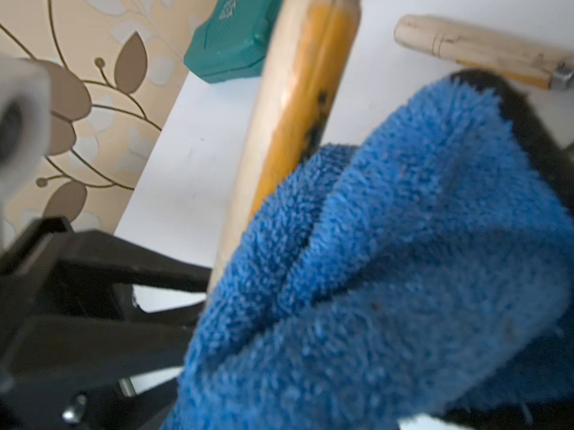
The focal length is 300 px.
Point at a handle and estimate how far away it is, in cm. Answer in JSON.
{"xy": [527, 62], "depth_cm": 19.7}
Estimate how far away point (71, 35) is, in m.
0.522
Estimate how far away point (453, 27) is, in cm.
24.4
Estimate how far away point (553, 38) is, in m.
0.202
